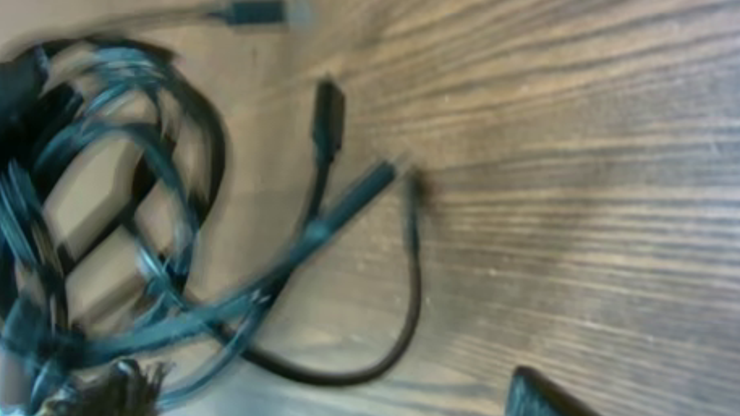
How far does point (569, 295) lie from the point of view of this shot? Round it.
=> 0.19m.
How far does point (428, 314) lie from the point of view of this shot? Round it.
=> 0.24m.
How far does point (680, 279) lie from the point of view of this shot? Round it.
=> 0.16m.
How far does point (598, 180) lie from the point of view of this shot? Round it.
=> 0.17m.
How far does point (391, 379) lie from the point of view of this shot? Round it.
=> 0.27m.
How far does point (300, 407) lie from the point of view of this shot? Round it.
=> 0.35m.
